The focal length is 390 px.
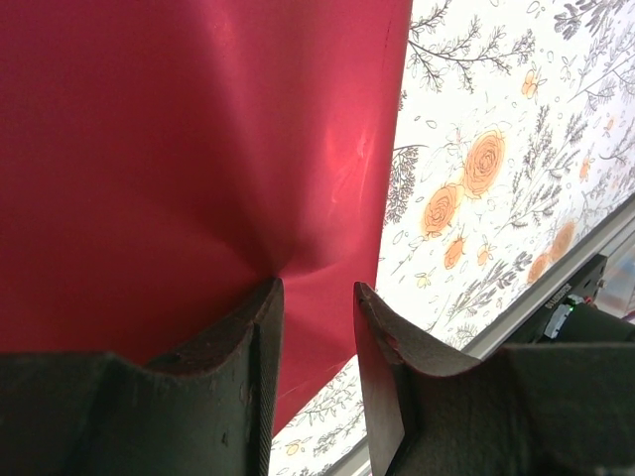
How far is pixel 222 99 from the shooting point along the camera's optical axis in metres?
0.114

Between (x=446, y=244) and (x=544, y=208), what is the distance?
121mm

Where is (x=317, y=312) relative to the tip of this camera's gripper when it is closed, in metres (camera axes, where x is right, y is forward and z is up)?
(0.000, 0.024, -0.014)

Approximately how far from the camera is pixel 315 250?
0.158 meters

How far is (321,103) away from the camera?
0.448ft

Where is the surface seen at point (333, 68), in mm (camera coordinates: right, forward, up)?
(7, 134, 59)

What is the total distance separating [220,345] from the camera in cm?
8.4

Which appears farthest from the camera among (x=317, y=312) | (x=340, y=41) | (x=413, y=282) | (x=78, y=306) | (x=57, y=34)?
(x=413, y=282)

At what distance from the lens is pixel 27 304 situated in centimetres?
10.2

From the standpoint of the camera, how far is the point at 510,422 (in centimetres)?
3.8

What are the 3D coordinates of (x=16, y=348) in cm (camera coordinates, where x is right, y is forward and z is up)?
(-8.0, 10.3, -2.9)

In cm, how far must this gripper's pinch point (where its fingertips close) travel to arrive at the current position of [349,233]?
3.1

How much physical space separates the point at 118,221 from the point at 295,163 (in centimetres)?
6.0

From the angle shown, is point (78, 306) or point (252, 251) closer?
point (78, 306)

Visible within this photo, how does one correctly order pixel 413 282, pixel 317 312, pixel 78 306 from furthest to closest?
pixel 413 282
pixel 317 312
pixel 78 306

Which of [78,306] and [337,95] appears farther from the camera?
[337,95]

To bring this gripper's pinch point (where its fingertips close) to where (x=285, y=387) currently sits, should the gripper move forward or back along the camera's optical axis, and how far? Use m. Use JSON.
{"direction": "forward", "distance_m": 0.033}

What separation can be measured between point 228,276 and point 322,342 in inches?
2.74

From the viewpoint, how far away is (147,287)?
0.395ft

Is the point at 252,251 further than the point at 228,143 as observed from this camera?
Yes

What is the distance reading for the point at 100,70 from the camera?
3.70 inches

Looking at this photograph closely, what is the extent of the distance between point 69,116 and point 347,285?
0.411 feet

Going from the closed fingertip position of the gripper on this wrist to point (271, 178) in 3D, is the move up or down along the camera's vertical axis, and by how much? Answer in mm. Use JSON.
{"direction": "up", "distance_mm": 39}

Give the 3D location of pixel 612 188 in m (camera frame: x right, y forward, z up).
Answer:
(0.294, 0.378, 0.049)

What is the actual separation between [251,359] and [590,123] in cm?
32.2

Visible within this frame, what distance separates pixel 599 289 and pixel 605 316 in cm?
14.0

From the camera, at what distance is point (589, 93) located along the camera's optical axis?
0.273 meters
